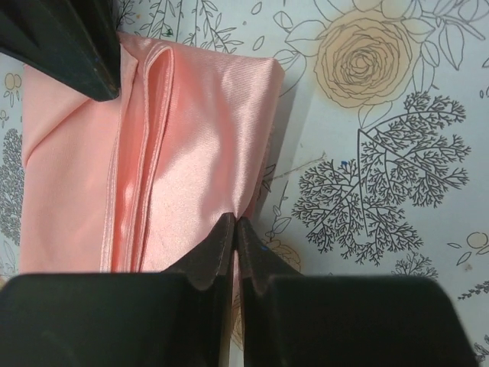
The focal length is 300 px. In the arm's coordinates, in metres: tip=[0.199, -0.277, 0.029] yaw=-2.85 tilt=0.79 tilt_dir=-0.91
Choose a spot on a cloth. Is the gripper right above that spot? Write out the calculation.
Cloth: pixel (133, 175)
Going straight down, the gripper lands at: (235, 222)
Offset right in the picture ≈ -0.065 m
Offset up in the picture ≈ 0.021 m
Picture right, in the arm's axes = (cos(yaw), sin(yaw)) = (cos(-2.85), sin(-2.85)) = (-0.958, -0.287)
Picture up, in the arm's axes = (-sin(yaw), cos(yaw)) = (0.287, -0.958)
Move = offset right × picture right + offset up × picture up = -0.065 × (-0.958, -0.287) + 0.021 × (0.287, -0.958) = (0.068, -0.001) m
Target = tip + move = (0.199, -0.277) + (0.068, -0.001) = (0.267, -0.278) m
Distance to move = √(0.068² + (-0.001)²) = 0.068 m
Lined up (within 0.02 m)? 0.068 ≥ 0.02, so no
